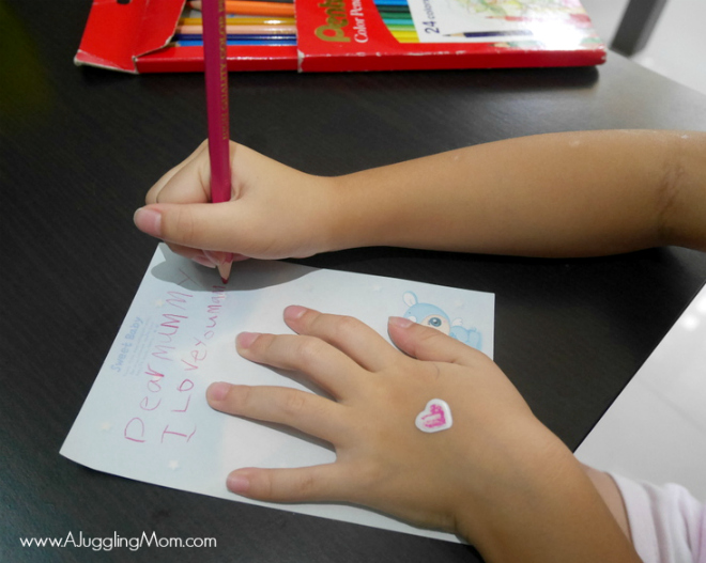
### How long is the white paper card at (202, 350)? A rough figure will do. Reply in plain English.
About 16 cm.

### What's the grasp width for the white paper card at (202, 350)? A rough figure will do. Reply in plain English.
roughly 10 cm

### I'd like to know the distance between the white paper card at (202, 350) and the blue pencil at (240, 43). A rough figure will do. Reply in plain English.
About 16 cm.

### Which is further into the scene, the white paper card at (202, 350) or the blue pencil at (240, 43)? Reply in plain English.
the blue pencil

